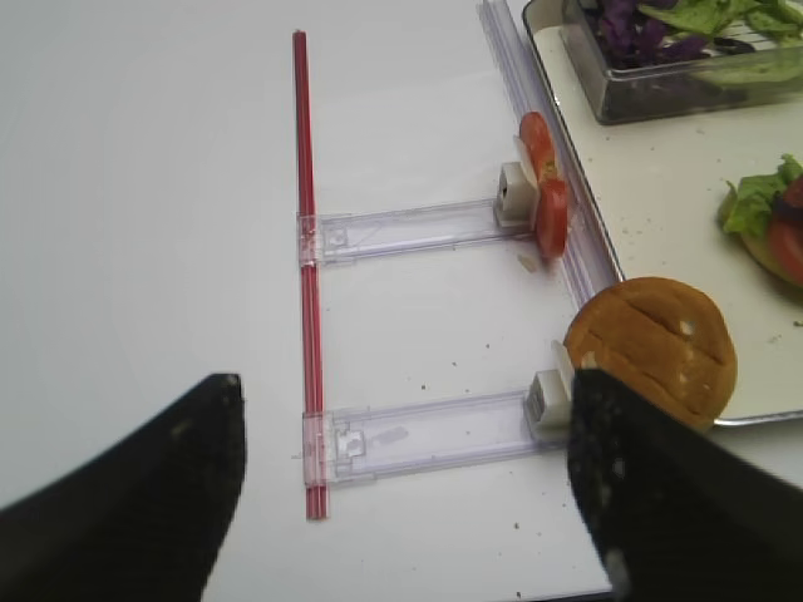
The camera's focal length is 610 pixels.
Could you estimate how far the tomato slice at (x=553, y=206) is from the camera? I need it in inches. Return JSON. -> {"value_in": 14}
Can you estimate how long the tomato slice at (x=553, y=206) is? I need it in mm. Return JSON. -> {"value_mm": 45}
